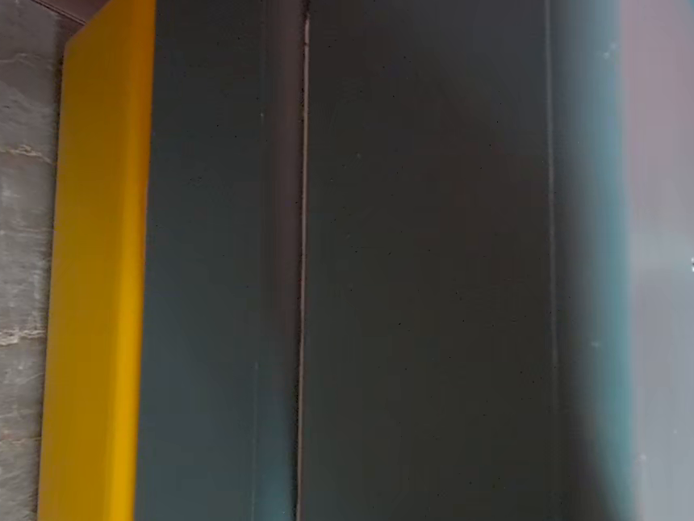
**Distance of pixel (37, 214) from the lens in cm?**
24.2 cm

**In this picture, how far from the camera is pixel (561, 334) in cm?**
8.1 cm

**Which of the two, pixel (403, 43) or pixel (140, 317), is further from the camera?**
pixel (140, 317)

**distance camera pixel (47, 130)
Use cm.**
25.0 cm

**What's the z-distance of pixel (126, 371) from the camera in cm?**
18.0 cm

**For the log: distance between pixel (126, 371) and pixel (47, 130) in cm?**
12.1 cm

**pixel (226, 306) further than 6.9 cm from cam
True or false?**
true

